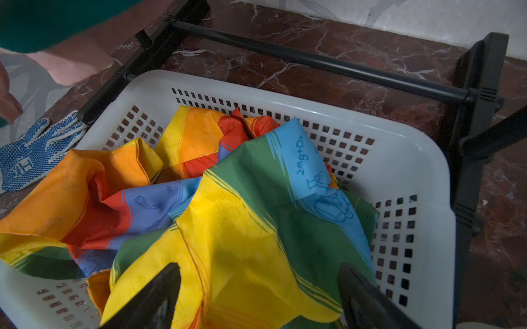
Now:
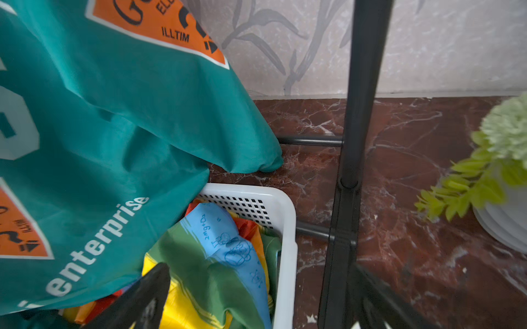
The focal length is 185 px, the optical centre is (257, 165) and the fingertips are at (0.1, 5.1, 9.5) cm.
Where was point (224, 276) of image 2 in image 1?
[328, 234]
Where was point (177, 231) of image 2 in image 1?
[260, 149]
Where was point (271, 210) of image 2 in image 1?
[375, 159]
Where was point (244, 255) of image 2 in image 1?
[344, 210]
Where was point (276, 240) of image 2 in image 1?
[364, 200]
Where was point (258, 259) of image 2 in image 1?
[357, 219]
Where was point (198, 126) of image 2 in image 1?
out of view
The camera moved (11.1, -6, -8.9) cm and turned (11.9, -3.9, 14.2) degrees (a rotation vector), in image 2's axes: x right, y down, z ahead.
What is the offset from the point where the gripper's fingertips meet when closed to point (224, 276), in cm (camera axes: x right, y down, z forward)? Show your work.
Same point in image 1: (328, 234)
Lens distortion: small
With the camera's turn undone = (328, 234) rotated by (-11.9, 3.9, -14.2) degrees = (373, 260)
Shift in x = 373 - 224 = 149 px
Pixels from centre = 373 - 257 = 116 px
Depth = (focal length * move right - pixels from centre * move ahead) / shift = (185 * 11.1 - 116 * (-8.9)) / 149 = (2053.5 - (-1032.4)) / 149 = 3085.9 / 149 = 20.7 cm
Right of the camera: about -3.7 cm
Down from the camera: about 11.7 cm
From the fingertips = (right, down, depth) - fingertips = (-3.7, 11.7, 20.7) - (0.1, 5.1, 9.5) = (-3.8, 6.6, 11.2) cm
Is that point where the fingertips would close? no
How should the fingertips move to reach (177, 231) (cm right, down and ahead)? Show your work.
Same point in image 1: (260, 149)
Lens distortion: small
With the camera's turn undone = (260, 149) rotated by (-11.9, 3.9, -14.2) degrees = (273, 185)
Shift in x = 273 - 177 = 96 px
Pixels from centre = 273 - 257 = 16 px
Depth = (focal length * move right - pixels from centre * move ahead) / shift = (185 * 11.1 - 16 * (-8.9)) / 96 = (2053.5 - (-142.4)) / 96 = 2195.9 / 96 = 22.9 cm
Right of the camera: about -9.8 cm
Down from the camera: about 7.6 cm
From the fingertips = (right, down, depth) - fingertips = (-9.8, 7.6, 22.9) - (0.1, 5.1, 9.5) = (-9.9, 2.5, 13.4) cm
Is that point where the fingertips would close? no
